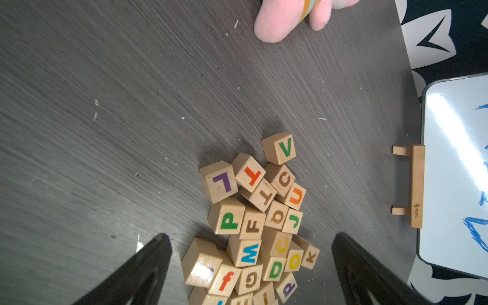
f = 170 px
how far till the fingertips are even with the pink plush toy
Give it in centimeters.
14.9

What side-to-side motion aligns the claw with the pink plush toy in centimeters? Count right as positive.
3.6

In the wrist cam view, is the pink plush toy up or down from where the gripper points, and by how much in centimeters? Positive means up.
12.3

